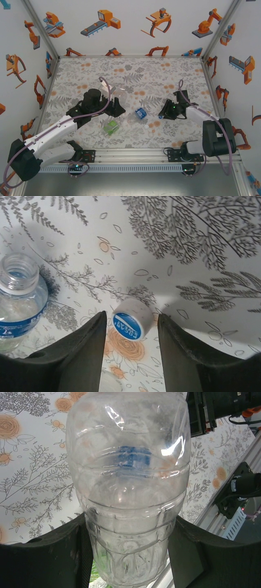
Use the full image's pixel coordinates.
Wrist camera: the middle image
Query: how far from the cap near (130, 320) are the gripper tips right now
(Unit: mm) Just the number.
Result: 4
